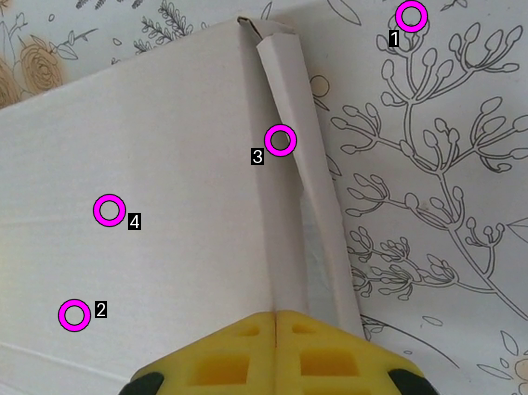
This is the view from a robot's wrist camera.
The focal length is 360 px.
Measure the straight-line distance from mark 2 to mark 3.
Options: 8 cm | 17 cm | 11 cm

11 cm

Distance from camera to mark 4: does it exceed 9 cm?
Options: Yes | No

Yes

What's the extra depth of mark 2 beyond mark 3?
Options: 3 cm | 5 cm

5 cm

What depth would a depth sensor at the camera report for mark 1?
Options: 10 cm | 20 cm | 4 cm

10 cm

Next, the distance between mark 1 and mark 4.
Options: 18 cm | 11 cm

11 cm

